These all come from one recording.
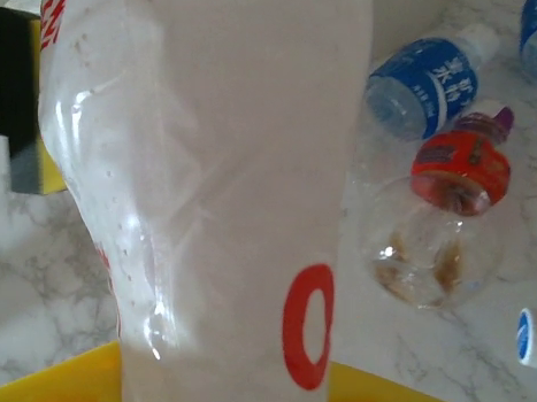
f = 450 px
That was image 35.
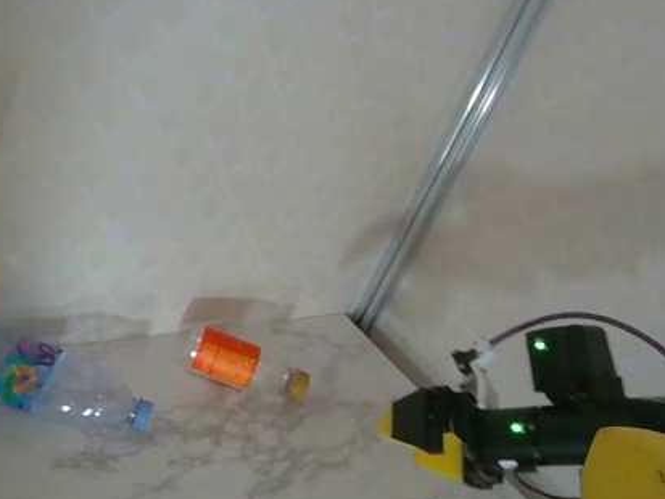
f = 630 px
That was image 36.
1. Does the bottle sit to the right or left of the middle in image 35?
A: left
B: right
B
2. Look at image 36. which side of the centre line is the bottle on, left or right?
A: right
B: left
B
